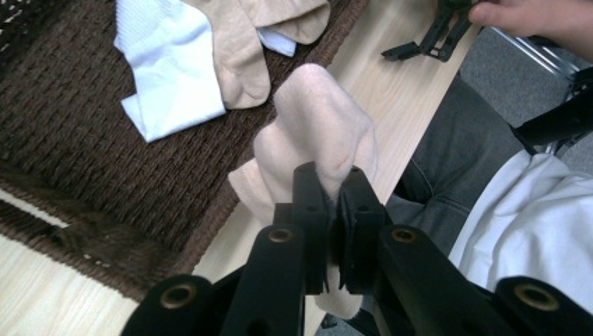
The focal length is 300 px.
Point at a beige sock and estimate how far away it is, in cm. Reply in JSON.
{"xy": [239, 60], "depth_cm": 31.3}
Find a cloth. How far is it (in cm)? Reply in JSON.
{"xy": [164, 38], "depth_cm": 29.7}
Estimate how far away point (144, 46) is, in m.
0.29
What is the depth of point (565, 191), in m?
0.41
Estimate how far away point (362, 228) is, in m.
0.08
